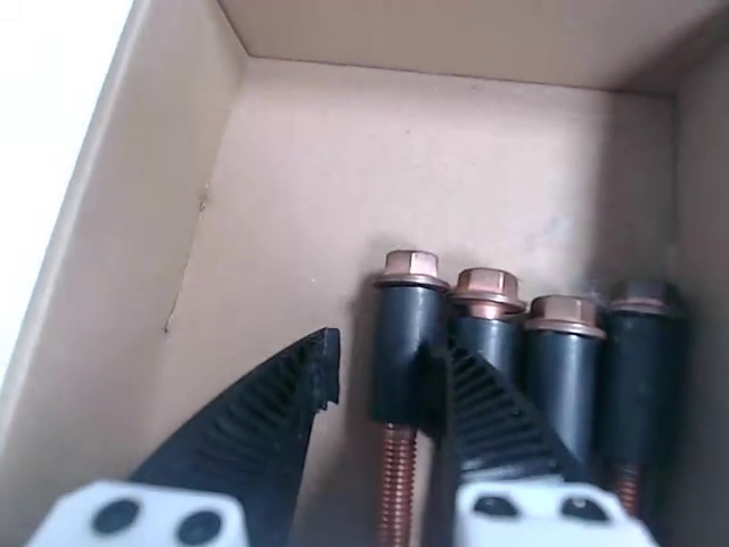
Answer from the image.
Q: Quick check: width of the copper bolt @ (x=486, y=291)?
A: 1.7 cm.
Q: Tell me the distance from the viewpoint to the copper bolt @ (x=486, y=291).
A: 13.1 cm.
